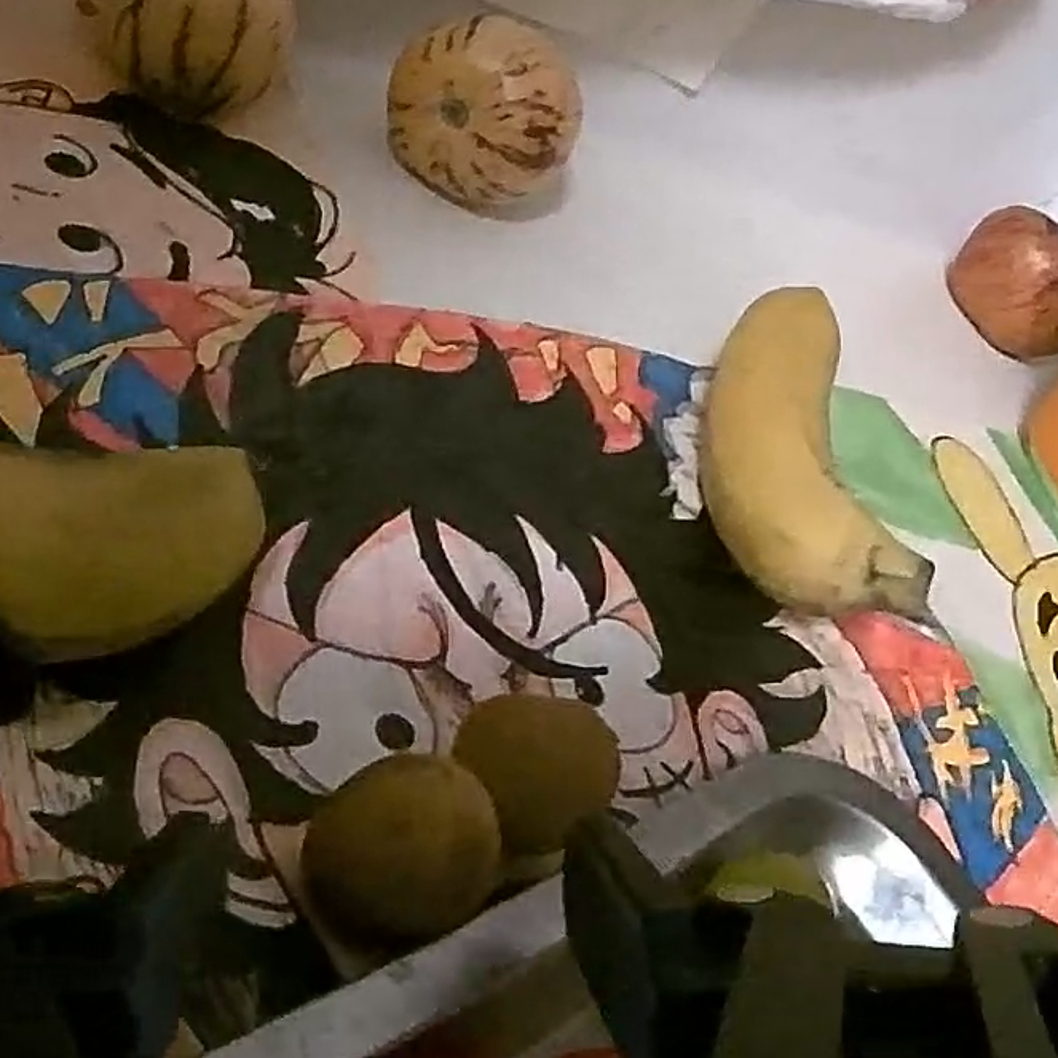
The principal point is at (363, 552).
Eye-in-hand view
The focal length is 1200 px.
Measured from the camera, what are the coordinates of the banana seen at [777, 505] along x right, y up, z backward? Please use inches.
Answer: [3.3, 0.4, -9.9]
